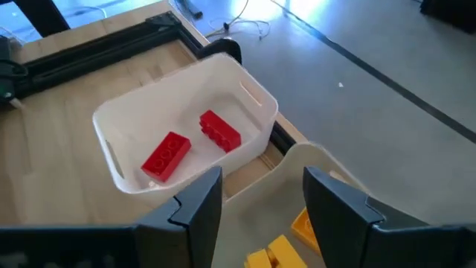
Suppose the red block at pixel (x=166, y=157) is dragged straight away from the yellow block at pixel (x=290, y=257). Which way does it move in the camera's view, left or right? Left.
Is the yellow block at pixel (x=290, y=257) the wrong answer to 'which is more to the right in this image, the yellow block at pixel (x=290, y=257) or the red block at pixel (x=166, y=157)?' No.
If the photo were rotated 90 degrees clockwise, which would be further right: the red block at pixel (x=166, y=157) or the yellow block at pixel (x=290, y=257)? The red block.
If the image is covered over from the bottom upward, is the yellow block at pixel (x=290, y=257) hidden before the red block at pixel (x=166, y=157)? Yes.
